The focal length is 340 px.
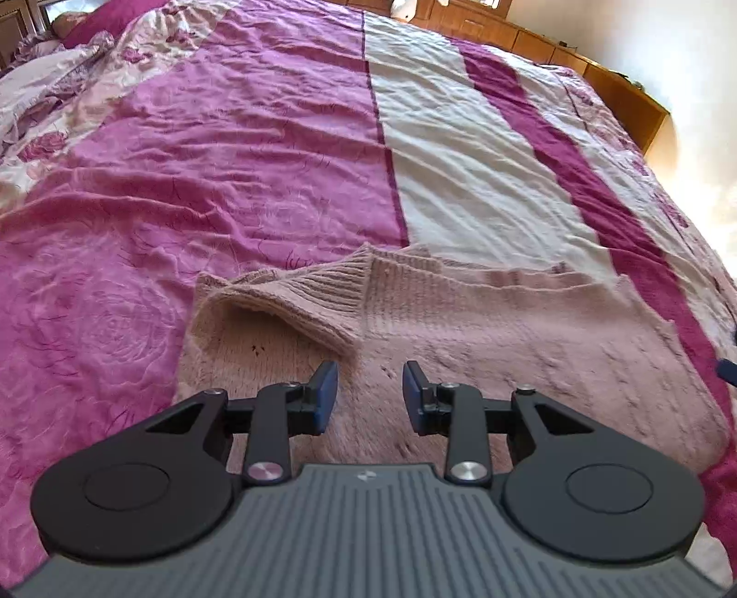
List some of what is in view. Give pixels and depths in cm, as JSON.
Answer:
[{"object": "bed", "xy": [231, 161], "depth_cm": 32.5}, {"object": "sweater", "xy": [460, 340], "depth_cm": 23.0}]

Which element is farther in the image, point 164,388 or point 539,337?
point 539,337

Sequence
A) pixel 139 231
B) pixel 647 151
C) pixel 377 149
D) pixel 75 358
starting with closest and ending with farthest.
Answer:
pixel 75 358 → pixel 139 231 → pixel 377 149 → pixel 647 151

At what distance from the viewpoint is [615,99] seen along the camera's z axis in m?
1.55

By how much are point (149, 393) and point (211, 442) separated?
0.414 ft

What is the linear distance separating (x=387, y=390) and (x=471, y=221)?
0.22 meters

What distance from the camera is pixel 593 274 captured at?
342 millimetres

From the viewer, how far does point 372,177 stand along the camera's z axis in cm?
35.9

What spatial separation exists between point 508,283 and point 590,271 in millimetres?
148

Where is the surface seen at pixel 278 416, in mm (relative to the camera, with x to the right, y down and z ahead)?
(-23, 33, 83)

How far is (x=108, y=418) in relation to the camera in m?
0.14

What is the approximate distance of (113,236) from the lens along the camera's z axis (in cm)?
23.2

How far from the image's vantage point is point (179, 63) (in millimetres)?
528

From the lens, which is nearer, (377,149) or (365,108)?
(377,149)

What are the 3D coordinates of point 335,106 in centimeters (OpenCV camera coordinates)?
(-5.0, -27.0, 45.6)

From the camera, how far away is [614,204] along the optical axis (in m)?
0.48

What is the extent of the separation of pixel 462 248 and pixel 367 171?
0.449ft

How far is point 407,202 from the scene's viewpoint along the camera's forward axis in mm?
341
